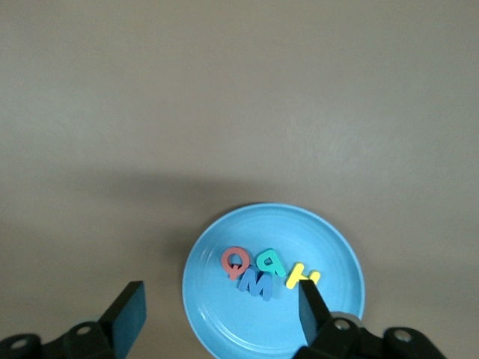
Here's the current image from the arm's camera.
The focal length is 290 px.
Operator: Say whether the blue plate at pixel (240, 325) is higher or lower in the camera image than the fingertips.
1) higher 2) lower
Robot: 2)
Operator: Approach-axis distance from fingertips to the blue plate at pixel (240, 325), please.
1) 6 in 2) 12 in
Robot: 1)
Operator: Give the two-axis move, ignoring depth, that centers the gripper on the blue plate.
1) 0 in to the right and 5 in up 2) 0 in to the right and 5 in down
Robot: 2)
